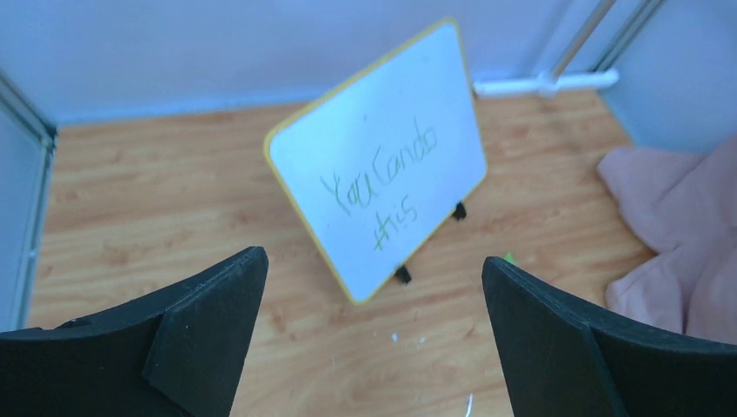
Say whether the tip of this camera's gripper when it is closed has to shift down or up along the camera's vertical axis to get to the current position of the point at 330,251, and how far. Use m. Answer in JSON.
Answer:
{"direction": "down", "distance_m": 0.031}

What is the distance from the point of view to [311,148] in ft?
1.390

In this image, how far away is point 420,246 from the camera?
593 millimetres

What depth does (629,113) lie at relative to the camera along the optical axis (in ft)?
2.852

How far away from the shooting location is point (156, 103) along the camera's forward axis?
682mm

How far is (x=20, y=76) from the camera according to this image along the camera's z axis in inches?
22.87

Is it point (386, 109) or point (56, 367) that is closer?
point (56, 367)

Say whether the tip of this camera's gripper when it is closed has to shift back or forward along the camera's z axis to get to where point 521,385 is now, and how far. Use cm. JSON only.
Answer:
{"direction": "back", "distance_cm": 4.2}

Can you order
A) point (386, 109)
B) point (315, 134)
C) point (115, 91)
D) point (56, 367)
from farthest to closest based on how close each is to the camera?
point (115, 91), point (386, 109), point (315, 134), point (56, 367)

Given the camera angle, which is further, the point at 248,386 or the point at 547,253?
the point at 547,253

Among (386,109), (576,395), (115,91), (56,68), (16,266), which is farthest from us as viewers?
(115,91)

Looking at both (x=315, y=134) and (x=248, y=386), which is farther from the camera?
(x=248, y=386)

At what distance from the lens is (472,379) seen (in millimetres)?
529

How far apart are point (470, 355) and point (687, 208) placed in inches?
18.36

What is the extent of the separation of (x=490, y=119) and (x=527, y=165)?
128 millimetres

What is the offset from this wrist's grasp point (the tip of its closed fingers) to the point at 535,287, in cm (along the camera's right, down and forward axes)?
(4.5, 0.2, -4.5)

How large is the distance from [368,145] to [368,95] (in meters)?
0.061

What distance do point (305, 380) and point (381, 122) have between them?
0.357 metres

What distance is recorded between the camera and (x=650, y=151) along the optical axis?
28.74 inches

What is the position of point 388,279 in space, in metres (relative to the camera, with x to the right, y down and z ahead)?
(0.022, 0.104, 0.586)

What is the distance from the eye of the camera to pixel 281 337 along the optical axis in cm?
52.6

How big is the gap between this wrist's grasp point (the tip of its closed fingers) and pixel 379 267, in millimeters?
397

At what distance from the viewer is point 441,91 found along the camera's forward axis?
0.545m

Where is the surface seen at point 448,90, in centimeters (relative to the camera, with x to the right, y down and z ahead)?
(10.9, -18.0, 55.4)

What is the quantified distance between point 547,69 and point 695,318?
60.2 centimetres

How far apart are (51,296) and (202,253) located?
0.660ft

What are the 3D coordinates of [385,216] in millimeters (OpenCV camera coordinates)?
(14, 6, 526)
